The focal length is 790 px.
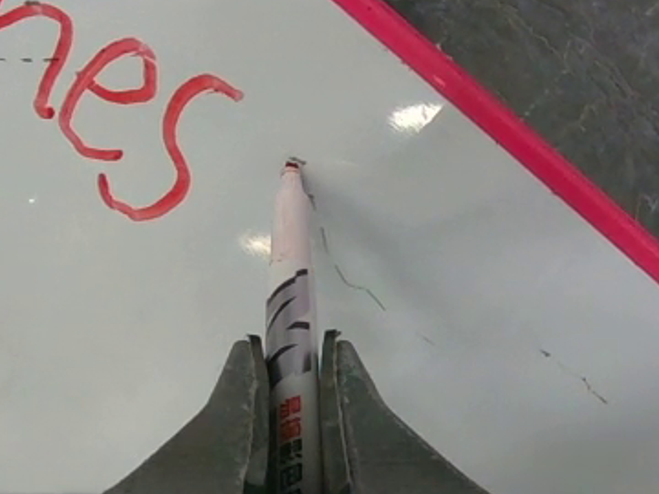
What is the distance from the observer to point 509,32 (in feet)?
1.30

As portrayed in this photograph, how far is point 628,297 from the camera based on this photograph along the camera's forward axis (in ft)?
0.56

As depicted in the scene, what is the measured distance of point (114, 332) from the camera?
23.0 cm

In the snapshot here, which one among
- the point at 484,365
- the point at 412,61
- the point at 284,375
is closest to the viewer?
the point at 284,375

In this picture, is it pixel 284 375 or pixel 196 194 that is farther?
pixel 196 194

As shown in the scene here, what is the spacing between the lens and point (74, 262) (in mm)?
224

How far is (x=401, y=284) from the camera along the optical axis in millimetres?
190

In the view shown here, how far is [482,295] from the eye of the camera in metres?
0.18

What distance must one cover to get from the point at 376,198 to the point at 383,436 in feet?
0.31

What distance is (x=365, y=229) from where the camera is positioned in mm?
188

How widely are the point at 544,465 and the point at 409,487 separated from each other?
0.13m

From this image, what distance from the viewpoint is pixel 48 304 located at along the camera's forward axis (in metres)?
0.23

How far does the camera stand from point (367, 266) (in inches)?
7.54

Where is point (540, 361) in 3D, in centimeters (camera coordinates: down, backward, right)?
(2.7, -18.5, 4.9)

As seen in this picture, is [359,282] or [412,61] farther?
[359,282]

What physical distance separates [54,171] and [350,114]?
3.42 inches

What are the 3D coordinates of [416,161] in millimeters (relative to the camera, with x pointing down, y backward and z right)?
(-19, -177, 19)

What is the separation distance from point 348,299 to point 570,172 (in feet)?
0.20

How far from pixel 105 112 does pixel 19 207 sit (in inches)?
1.79

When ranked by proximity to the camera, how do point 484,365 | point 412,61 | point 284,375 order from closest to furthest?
point 284,375 → point 412,61 → point 484,365

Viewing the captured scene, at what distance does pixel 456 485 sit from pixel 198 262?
0.14 meters

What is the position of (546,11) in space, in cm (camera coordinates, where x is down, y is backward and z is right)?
(-11.7, -40.0, 10.8)
